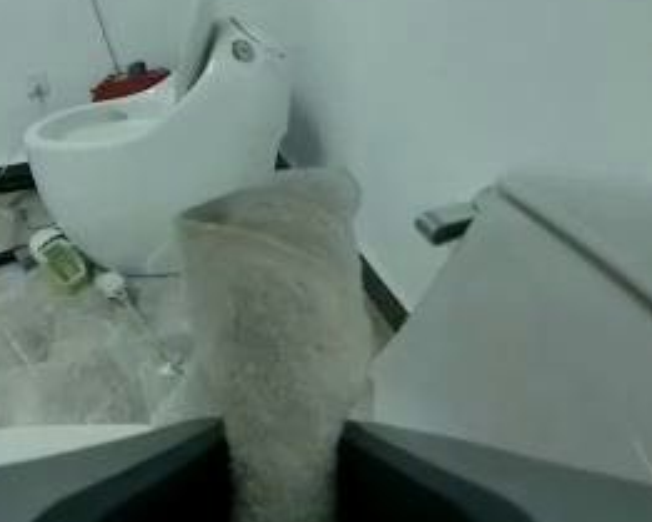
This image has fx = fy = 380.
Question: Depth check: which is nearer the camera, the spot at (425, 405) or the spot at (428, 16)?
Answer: The spot at (425, 405), it seems.

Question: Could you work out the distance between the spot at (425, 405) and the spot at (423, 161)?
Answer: 568 mm

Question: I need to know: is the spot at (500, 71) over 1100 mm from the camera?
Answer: nope

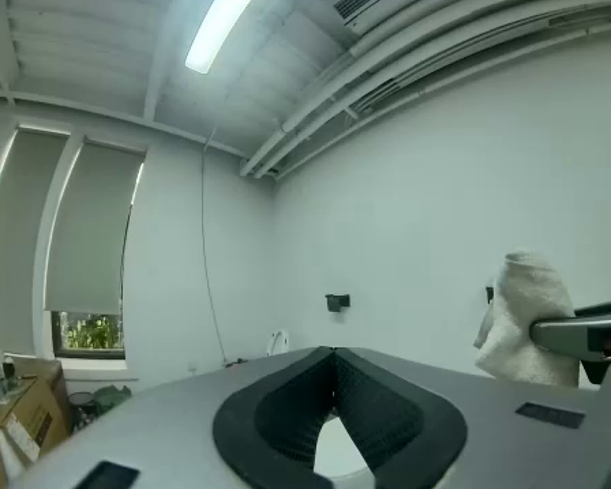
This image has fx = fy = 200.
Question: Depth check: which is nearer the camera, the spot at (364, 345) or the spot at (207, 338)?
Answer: The spot at (364, 345), it seems.

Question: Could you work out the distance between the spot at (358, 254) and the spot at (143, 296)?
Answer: 1996 mm

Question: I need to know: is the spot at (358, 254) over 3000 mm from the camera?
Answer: nope

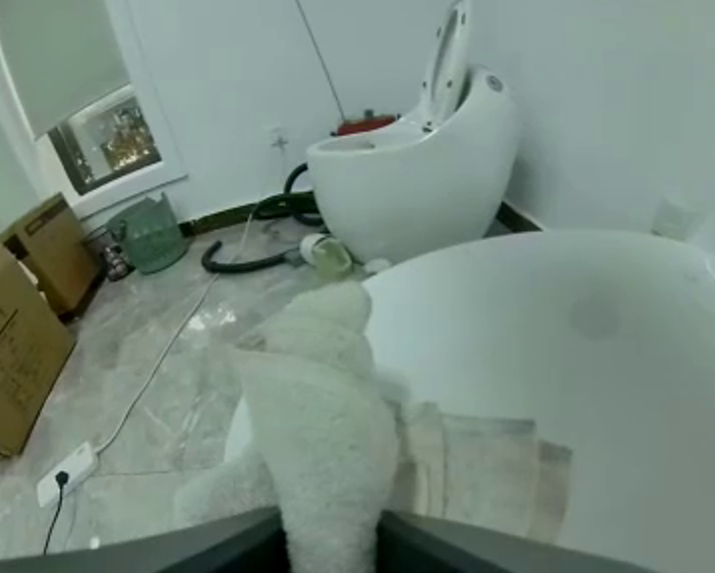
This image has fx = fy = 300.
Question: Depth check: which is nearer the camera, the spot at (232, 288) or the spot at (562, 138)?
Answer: The spot at (562, 138), it seems.

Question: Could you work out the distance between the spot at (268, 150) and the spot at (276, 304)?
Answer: 983 mm

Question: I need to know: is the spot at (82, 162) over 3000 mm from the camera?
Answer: nope

